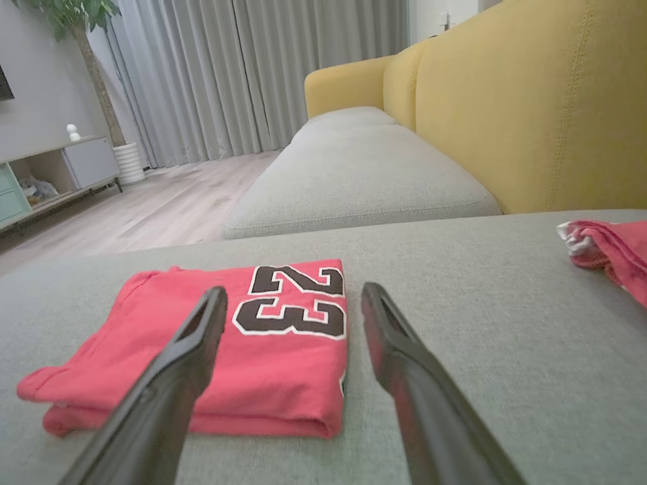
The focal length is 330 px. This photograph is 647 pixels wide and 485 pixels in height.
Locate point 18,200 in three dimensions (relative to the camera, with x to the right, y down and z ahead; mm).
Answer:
(-1890, -272, 1877)

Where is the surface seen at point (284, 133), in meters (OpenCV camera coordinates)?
(-0.423, -1.175, 3.662)

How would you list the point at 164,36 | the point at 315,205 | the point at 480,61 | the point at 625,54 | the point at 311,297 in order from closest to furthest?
the point at 311,297 < the point at 625,54 < the point at 315,205 < the point at 480,61 < the point at 164,36

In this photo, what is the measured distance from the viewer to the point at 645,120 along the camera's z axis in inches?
19.42

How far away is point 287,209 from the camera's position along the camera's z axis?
2.198ft

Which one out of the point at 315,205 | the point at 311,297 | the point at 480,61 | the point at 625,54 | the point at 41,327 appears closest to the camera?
the point at 311,297

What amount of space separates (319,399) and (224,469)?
0.220ft

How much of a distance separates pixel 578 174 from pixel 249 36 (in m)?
3.53

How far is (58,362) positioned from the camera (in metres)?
0.26

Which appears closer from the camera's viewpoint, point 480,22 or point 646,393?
point 646,393

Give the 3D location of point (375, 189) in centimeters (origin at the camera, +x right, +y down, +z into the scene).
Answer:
(10.0, -10.3, 67.9)

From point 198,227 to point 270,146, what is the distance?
222.7 centimetres

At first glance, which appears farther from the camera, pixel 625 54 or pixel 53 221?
pixel 53 221

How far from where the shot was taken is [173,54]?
3381 mm

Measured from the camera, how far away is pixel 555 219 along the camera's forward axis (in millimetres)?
431

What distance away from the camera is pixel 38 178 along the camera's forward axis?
2.35 meters

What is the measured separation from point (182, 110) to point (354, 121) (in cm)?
259.5

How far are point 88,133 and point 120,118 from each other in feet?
1.99

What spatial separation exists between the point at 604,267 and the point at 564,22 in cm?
39.7

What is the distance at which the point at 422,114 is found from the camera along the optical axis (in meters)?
1.39

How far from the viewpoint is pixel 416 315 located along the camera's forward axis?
10.58 inches

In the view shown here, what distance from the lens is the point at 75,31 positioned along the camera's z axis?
268.1cm

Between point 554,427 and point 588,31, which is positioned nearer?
point 554,427
